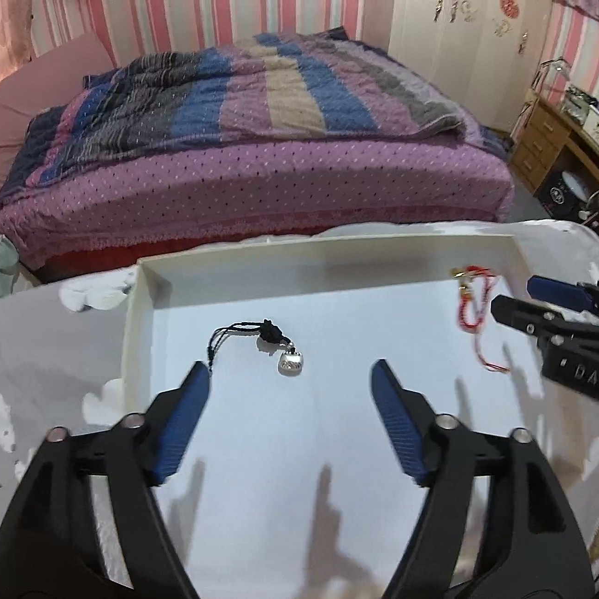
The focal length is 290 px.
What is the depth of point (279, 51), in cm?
122.5
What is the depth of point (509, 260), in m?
0.214
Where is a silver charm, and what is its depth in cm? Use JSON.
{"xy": [290, 362], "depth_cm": 18.5}
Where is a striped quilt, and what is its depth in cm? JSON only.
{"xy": [272, 86], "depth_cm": 89.6}
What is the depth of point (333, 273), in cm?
21.1
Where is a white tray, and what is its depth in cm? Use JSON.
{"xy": [290, 496], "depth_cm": 14.3}
